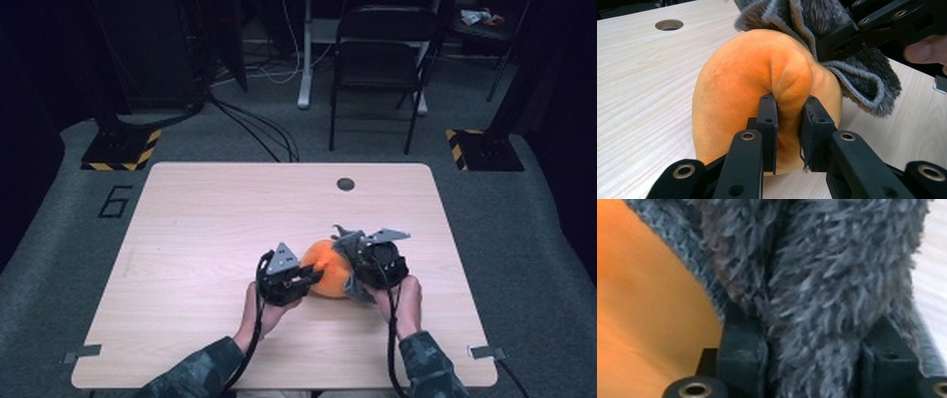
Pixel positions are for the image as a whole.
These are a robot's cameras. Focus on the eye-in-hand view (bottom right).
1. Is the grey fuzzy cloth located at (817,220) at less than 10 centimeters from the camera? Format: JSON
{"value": true}
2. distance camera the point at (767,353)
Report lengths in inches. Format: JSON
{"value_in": 3.2}
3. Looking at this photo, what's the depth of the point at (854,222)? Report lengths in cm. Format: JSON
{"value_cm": 7.7}
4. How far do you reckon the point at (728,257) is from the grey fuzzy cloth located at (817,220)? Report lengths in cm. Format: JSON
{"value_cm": 1.9}
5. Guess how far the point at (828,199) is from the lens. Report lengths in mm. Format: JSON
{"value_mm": 78}
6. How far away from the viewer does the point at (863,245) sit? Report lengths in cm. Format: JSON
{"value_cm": 7.8}
